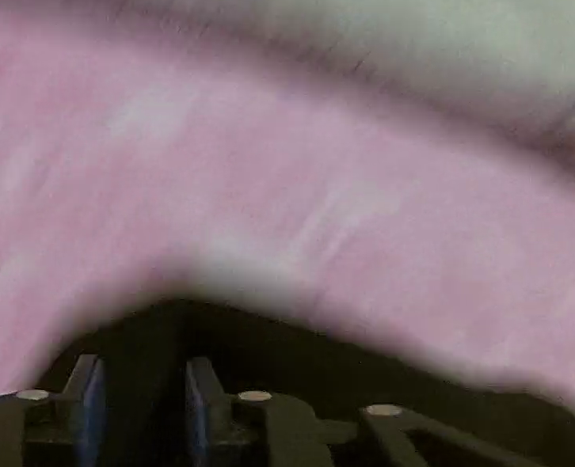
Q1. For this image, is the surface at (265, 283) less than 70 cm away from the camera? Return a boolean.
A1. true

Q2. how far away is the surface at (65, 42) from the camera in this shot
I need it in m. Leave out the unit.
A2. 0.411

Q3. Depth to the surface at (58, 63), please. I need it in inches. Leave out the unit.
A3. 15.6

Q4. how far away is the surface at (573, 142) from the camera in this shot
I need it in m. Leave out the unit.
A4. 0.770

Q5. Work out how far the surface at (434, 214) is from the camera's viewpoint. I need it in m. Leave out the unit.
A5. 0.550

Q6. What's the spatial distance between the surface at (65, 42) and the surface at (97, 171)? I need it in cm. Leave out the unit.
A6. 12.2

